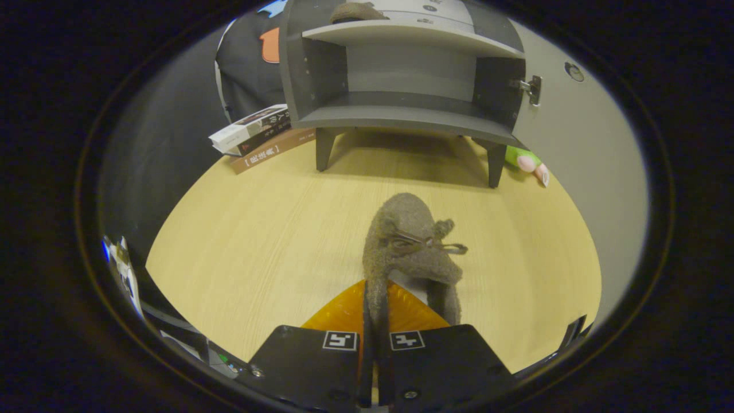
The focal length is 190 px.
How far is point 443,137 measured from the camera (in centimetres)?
45.7

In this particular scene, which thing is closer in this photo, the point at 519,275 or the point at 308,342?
the point at 308,342

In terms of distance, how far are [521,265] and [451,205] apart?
16.0cm

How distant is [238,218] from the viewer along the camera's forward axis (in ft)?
0.89

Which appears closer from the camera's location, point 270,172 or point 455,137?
point 270,172

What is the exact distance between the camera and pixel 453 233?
0.811 feet

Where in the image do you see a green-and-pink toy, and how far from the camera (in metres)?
(527, 163), 0.311 metres

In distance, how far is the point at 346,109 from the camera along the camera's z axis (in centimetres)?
26.6

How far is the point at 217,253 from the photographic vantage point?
221mm

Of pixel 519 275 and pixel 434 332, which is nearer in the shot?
pixel 434 332

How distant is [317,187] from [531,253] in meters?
0.39

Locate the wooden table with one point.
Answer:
[258,247]

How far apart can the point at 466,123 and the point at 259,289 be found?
39.4 centimetres

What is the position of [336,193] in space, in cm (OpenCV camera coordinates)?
(-5.8, -4.0, 30.5)

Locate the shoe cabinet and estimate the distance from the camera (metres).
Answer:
[401, 74], 0.356 metres

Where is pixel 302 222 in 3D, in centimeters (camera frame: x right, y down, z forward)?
(-10.3, 1.5, 26.4)

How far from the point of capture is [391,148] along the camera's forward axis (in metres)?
0.40

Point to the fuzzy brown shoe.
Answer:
(410,252)

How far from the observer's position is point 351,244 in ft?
0.78

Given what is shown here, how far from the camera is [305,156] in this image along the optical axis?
0.39m

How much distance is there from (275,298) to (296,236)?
0.10 meters
